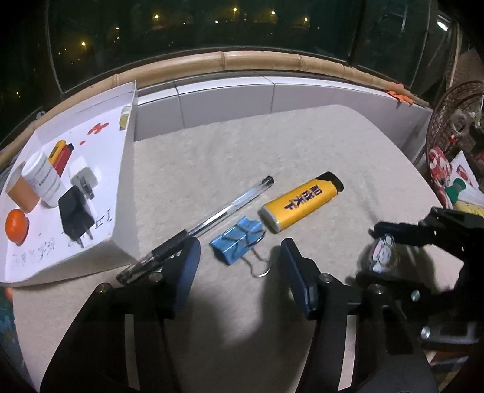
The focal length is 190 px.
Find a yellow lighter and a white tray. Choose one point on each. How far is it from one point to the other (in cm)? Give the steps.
Yellow lighter: at (302, 206), depth ≈ 13.7 cm
White tray: at (124, 169), depth ≈ 12.8 cm
Gap across the image ≈ 14.3 cm
Depth gap = 13.7 − 12.8 = 0.9 cm
Distance = √(gap across the image² + depth gap²) = √(14.3² + 0.9²) = 14.3 cm
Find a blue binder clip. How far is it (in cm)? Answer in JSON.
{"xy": [236, 242], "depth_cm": 11.8}
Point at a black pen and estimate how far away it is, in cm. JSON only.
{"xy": [212, 221], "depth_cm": 14.0}
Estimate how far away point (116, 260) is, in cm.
10.2
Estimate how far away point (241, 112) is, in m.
0.36
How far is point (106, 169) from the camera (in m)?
0.17
